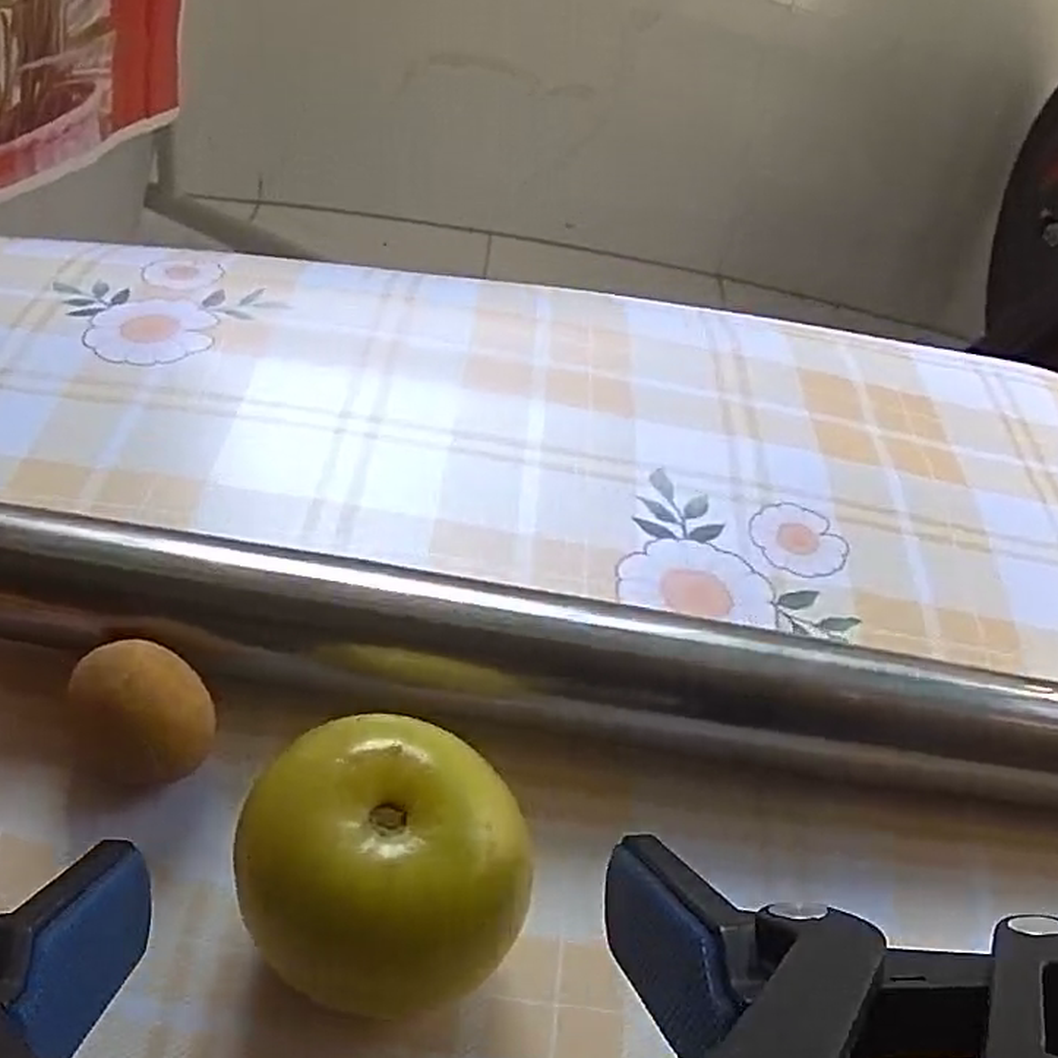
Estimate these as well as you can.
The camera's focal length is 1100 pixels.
Query: Tell me the distance from the viewpoint to the green apple. Round it.
Result: 15 centimetres
Query: Give your best guess for how wide the green apple is. Round it.
Result: 5 centimetres
